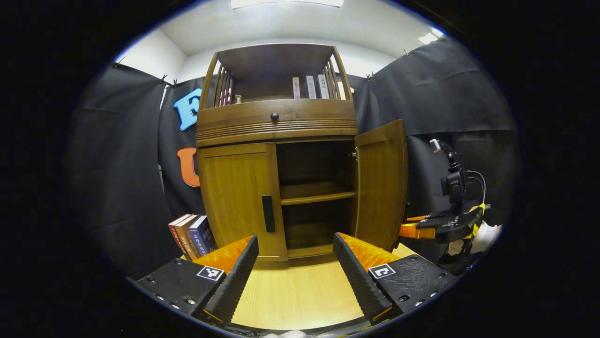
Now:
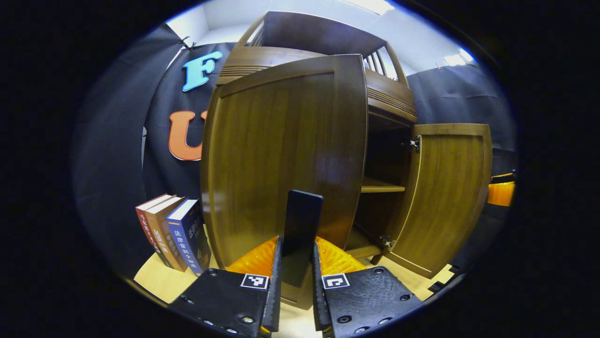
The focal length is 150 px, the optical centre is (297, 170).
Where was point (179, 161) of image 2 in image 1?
[192, 187]
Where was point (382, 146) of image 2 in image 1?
[339, 156]
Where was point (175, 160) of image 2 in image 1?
[188, 187]
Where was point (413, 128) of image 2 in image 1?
[354, 140]
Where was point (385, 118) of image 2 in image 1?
[319, 140]
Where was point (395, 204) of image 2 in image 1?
[351, 206]
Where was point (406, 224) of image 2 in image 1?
[360, 222]
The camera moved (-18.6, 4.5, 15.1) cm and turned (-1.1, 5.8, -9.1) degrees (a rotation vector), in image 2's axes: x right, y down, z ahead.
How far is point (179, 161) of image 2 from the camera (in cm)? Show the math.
Same point in image 1: (192, 187)
Lens distortion: too large to triangulate
Depth by eye ≈ 57.8 cm
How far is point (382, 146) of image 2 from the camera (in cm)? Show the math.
Same point in image 1: (339, 156)
Lens distortion: too large to triangulate
Depth by eye ≈ 48.3 cm
